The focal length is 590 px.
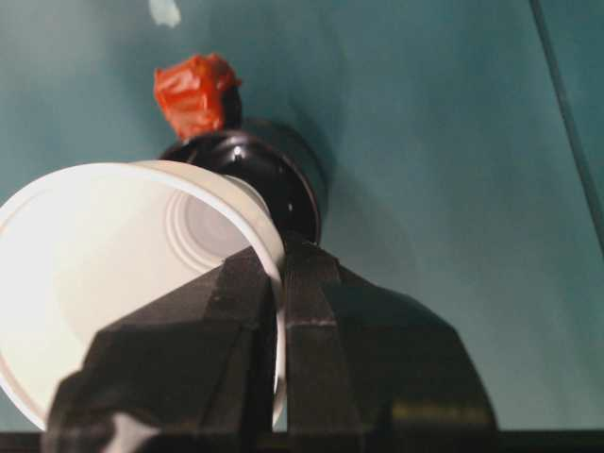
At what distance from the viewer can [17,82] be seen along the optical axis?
0.920 ft

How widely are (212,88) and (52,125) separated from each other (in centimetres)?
12.8

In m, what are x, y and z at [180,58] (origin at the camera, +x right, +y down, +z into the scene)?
(-0.062, -0.091, 0.272)

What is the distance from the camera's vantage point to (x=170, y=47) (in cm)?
27.0

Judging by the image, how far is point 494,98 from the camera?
267 millimetres

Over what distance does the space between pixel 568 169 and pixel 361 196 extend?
9.7 centimetres

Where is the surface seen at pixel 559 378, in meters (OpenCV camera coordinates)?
(0.128, 0.065, 0.307)

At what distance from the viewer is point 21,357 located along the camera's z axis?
131 millimetres

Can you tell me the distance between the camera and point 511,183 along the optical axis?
0.28 m

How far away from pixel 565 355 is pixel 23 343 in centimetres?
26.1

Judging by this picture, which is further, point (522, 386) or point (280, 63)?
point (522, 386)

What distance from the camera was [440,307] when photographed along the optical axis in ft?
0.98

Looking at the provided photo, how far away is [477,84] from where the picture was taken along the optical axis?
0.871 feet

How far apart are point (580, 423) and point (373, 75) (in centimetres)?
21.3

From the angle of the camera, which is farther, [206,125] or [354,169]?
[354,169]

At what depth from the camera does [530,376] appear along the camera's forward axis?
12.10 inches

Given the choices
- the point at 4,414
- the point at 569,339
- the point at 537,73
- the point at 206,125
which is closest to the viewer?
the point at 206,125

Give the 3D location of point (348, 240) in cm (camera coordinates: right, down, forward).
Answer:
(1.7, -0.7, 29.2)

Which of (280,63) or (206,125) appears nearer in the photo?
(206,125)

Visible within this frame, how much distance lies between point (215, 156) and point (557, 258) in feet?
0.56

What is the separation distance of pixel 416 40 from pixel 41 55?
0.17m

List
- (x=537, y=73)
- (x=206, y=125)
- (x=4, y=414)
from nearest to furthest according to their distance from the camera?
1. (x=206, y=125)
2. (x=537, y=73)
3. (x=4, y=414)

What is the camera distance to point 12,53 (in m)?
0.28
